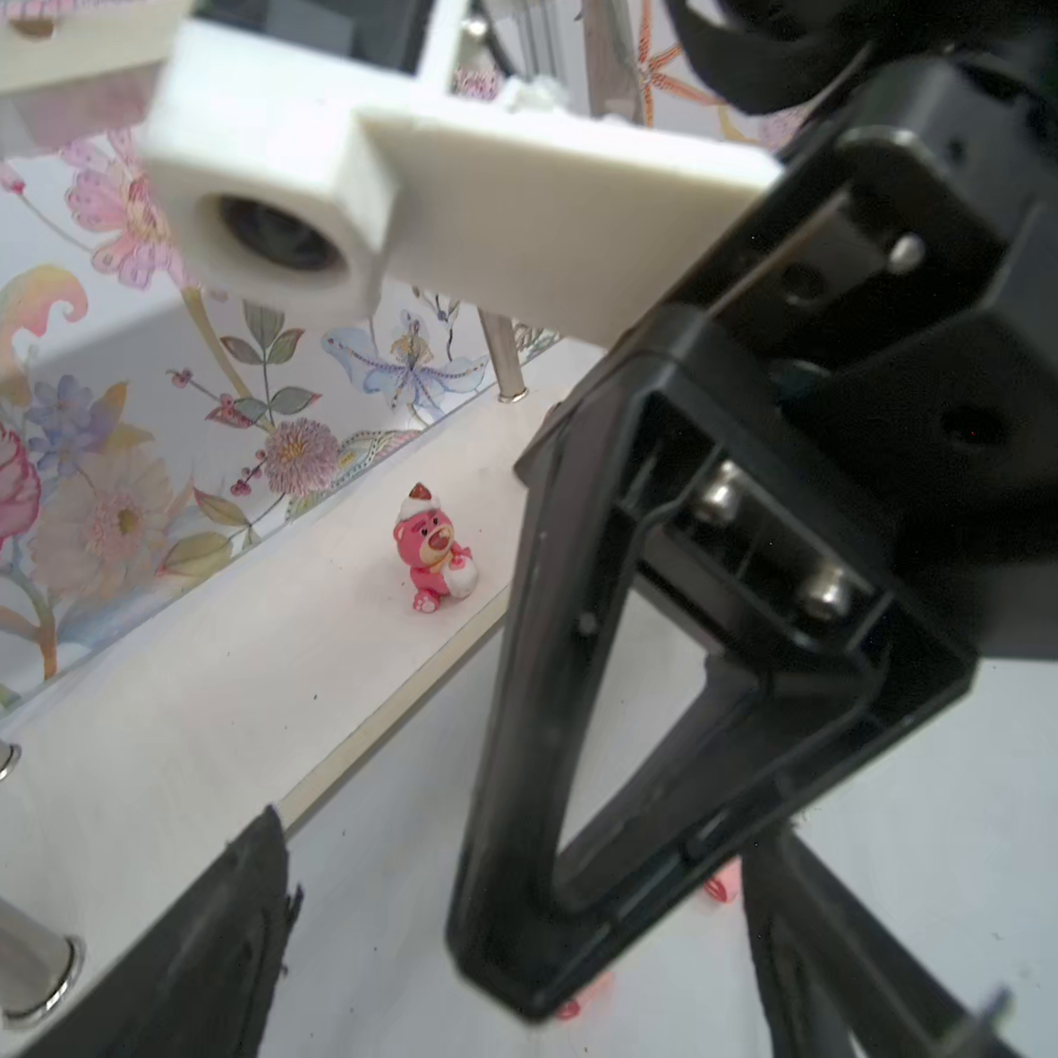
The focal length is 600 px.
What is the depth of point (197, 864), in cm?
27.5
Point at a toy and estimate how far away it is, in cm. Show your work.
Position in the image: (444, 567)
Endpoints: (415, 484), (447, 596)
Size in pixels = sqrt((447 - 415)^2 + (596 - 484)^2) = 116 px
Real size ≈ 6.6 cm
Distance = focal length * real size / size in pixels = 600 * 6.6 / 116 = 34.1 cm
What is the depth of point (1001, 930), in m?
0.242
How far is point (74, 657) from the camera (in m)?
0.564
